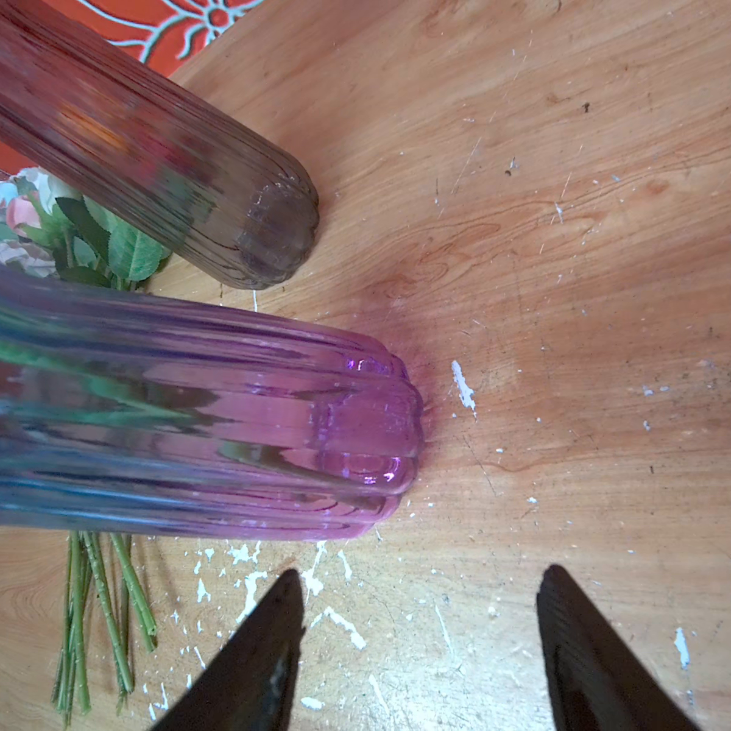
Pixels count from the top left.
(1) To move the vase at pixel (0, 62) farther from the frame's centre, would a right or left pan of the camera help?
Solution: Right
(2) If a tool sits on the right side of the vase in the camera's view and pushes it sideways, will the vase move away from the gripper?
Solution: Yes
